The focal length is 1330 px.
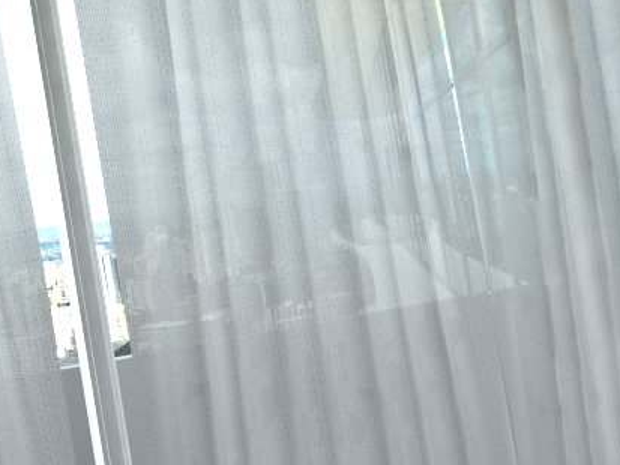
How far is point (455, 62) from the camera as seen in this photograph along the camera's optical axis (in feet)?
13.5

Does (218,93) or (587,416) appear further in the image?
(587,416)

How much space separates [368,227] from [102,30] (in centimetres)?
94

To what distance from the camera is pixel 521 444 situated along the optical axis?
4.06 meters

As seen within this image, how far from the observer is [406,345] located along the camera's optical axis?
12.9 feet

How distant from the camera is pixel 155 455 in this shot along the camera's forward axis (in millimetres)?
3657

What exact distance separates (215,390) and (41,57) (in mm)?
1043

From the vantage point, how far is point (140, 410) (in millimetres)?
3884

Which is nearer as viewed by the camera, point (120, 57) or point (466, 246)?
point (120, 57)

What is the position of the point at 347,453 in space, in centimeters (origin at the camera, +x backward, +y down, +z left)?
(-390, 65, -11)

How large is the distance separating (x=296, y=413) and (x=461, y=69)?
3.87ft

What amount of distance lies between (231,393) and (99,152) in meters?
0.76

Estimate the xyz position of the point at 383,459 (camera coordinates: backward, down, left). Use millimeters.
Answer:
(-3852, 662, -215)

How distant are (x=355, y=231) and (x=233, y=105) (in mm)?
514

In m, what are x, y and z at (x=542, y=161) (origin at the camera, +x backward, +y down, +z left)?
(-4.19, -0.23, -0.74)

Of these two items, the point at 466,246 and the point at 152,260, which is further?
the point at 466,246

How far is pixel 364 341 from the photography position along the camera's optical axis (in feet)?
12.7

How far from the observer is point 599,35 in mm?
4354

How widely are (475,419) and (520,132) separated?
90 centimetres

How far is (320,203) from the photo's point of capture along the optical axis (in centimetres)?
392

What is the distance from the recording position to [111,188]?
12.1ft
